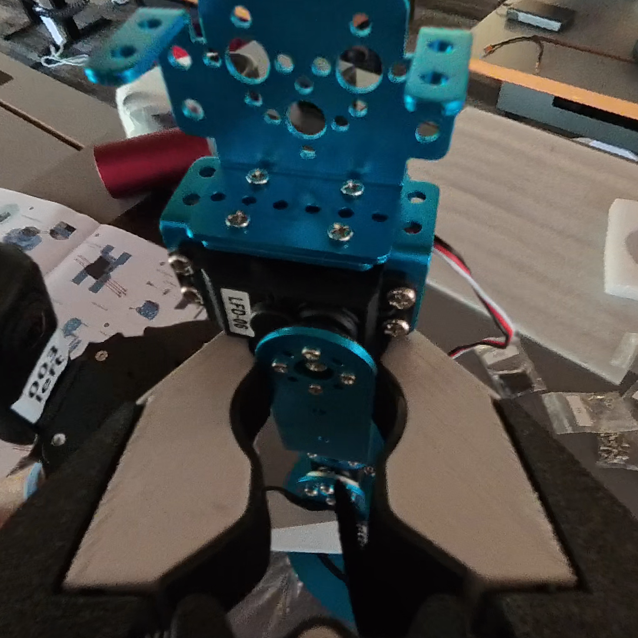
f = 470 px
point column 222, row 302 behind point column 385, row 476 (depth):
3 centimeters
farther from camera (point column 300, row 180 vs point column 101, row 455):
Point column 300, row 180
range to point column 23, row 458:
40 centimeters
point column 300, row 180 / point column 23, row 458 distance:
41 centimeters
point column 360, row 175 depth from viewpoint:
10 centimeters
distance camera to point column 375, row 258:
9 centimeters
